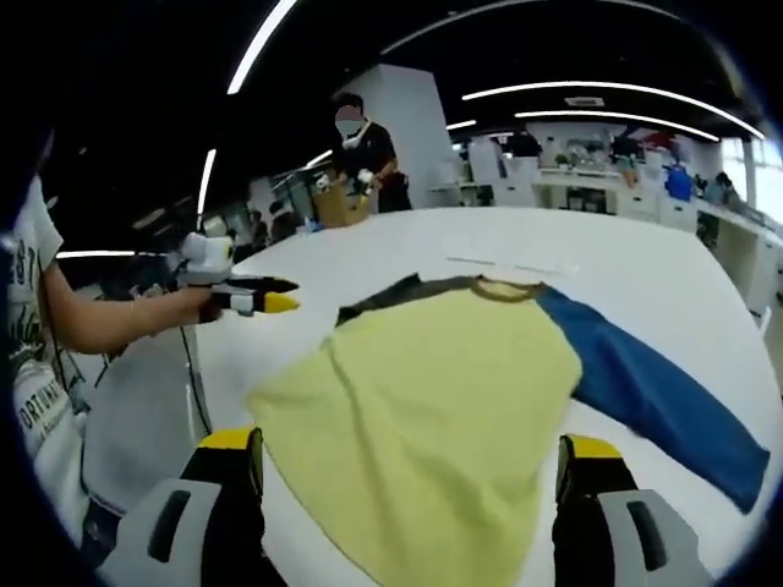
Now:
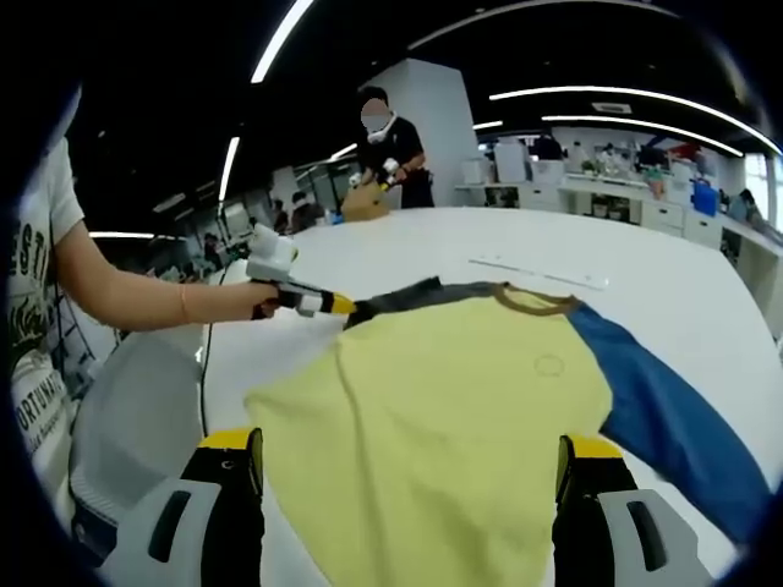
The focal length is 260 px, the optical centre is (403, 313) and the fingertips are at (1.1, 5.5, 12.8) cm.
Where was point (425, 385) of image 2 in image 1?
[413, 369]
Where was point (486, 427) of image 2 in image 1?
[472, 400]
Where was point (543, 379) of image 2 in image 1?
[520, 357]
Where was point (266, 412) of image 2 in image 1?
[268, 407]
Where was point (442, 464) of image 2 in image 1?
[437, 436]
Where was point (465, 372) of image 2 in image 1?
[447, 354]
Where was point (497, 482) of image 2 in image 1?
[488, 448]
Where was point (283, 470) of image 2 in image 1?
[292, 456]
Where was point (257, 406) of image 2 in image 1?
[259, 402]
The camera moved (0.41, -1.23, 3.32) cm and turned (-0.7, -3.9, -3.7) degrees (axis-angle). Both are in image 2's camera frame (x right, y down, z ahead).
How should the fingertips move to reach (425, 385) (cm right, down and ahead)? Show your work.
In image 1: (413, 369)
Lens distortion: too large to triangulate
Estimated depth: about 24.7 cm
Right of the camera: about 2.1 cm
Down from the camera: about 7.1 cm
Offset = (right, down, depth) - fingertips = (2.1, 7.1, 24.7) - (1.1, 5.5, 12.8) = (1.0, 1.6, 11.9) cm
Between the fingers? no
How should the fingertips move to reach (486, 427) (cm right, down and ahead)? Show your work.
In image 1: (472, 400)
Lens distortion: too large to triangulate
Estimated depth: about 18.9 cm
Right of the camera: about 6.7 cm
Down from the camera: about 9.2 cm
Offset = (right, down, depth) - fingertips = (6.7, 9.2, 18.9) - (1.1, 5.5, 12.8) = (5.6, 3.7, 6.1) cm
Between the fingers? no
